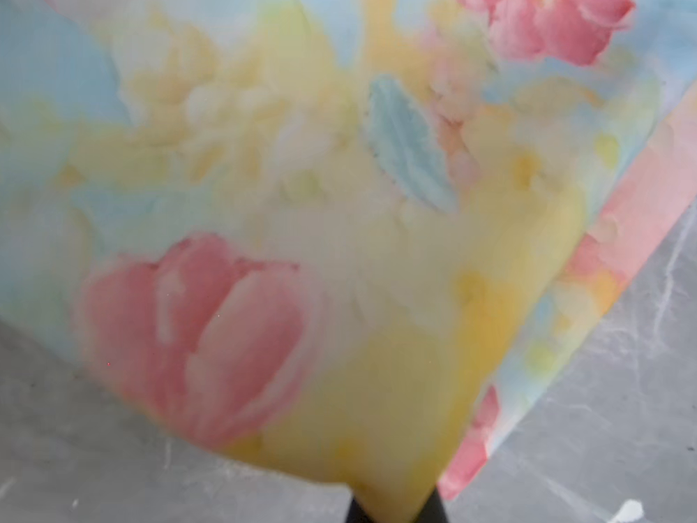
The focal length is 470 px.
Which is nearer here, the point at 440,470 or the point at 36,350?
the point at 440,470

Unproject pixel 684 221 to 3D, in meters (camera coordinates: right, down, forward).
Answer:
(0.097, -0.011, 0.126)

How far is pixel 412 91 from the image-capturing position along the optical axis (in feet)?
0.331

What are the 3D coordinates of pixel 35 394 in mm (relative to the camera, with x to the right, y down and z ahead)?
(-74, 28, 125)

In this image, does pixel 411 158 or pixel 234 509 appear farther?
pixel 234 509

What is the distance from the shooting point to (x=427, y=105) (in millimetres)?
101

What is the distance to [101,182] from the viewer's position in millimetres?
103

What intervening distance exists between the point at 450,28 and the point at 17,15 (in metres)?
0.091

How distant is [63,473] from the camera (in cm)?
13.0

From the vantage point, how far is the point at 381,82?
10.1 centimetres

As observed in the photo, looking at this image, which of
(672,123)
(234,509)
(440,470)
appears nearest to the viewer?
(440,470)

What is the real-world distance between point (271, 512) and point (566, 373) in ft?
0.290

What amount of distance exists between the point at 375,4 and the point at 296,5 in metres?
0.017

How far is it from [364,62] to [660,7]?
0.073 metres

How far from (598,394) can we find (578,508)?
0.034 metres

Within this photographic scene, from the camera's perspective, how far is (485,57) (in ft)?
0.333

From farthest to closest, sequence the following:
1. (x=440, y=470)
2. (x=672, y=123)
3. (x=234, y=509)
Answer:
1. (x=234, y=509)
2. (x=672, y=123)
3. (x=440, y=470)

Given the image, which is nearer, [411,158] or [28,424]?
[411,158]

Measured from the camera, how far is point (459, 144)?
101 millimetres

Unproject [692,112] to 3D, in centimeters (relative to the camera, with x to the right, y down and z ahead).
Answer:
(9.2, -3.7, 11.3)

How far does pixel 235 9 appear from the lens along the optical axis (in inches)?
3.86

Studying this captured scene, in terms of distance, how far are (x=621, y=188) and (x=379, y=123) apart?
0.068 m

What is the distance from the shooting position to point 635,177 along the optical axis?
0.381 feet
